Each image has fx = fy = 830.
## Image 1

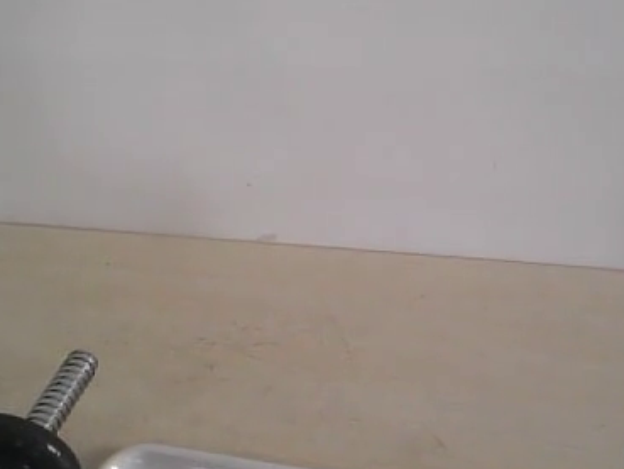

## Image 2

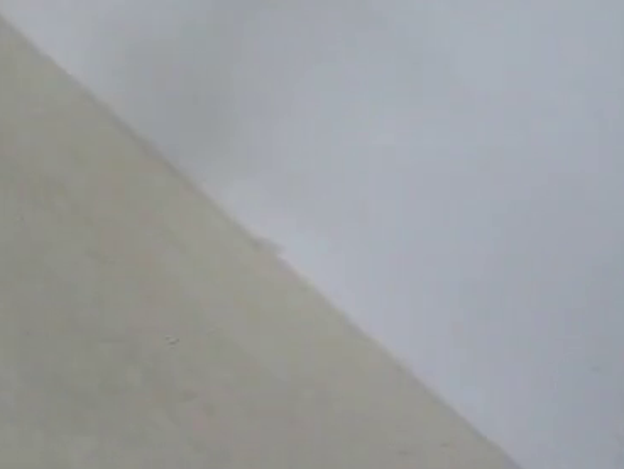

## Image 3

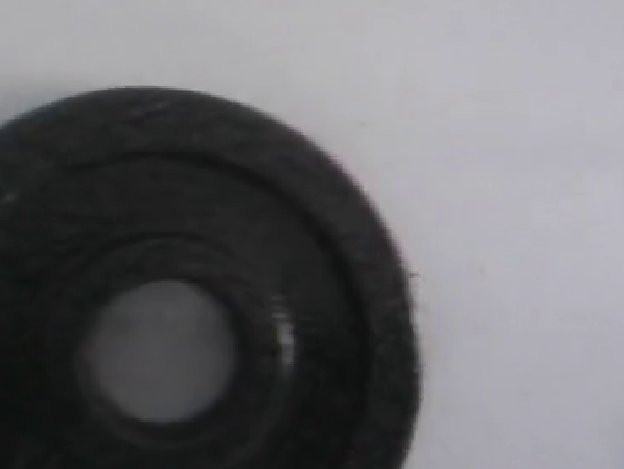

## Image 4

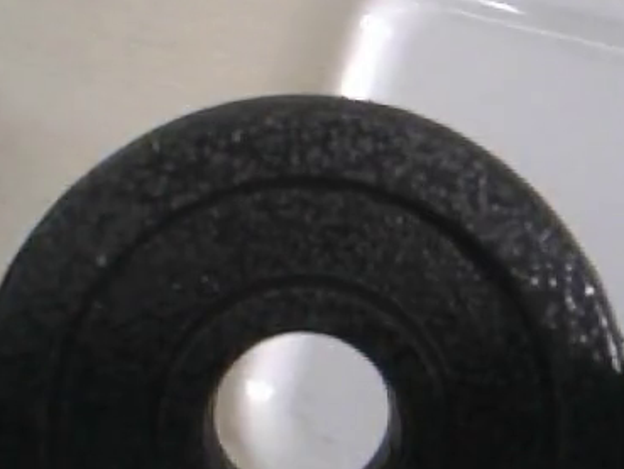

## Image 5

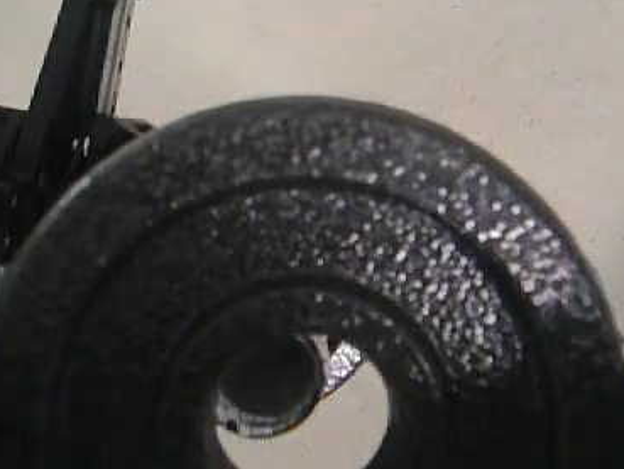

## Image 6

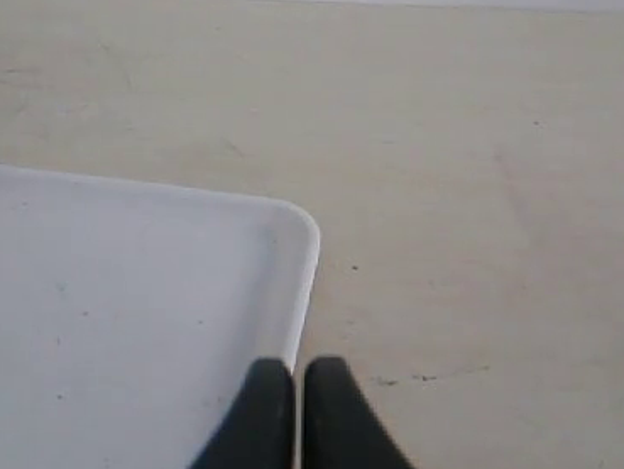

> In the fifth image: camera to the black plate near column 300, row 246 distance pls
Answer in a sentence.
It's roughly 0.109m from the lens.
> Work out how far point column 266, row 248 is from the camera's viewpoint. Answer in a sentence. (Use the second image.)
It's roughly 0.591m from the lens.
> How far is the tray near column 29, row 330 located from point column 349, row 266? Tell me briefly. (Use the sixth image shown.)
Straight line: 0.146m.
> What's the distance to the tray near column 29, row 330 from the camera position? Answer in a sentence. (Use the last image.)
The camera is 0.359m from the tray near column 29, row 330.
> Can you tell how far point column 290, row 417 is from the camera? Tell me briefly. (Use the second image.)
Approximately 0.521m.
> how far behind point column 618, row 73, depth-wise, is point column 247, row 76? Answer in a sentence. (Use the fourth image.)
Point column 247, row 76 is 0.071m farther back.
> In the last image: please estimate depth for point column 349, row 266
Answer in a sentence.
That's 0.399m.
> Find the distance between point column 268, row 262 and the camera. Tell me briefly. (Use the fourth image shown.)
About 0.112m from the camera.
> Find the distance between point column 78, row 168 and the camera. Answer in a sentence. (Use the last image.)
It's 0.458m away.
